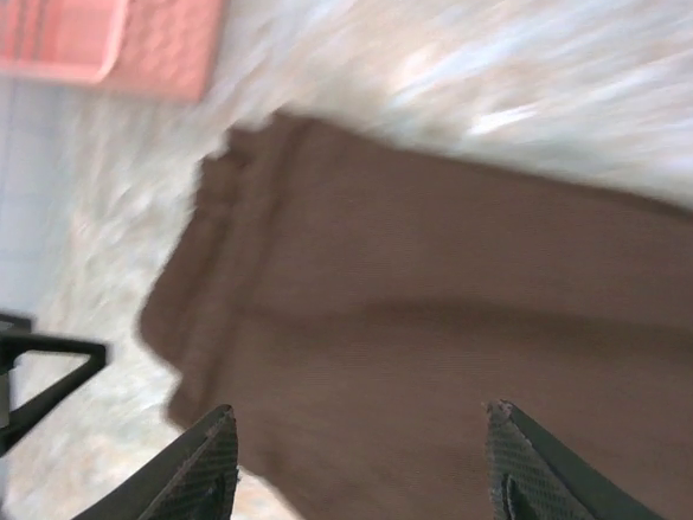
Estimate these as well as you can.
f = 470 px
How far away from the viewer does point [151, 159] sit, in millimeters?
409 mm
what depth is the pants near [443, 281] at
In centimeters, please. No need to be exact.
24 cm
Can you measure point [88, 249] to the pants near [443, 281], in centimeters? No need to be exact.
38 cm
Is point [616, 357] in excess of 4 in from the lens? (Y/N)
Y
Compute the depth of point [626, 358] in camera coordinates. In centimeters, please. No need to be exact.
19 cm
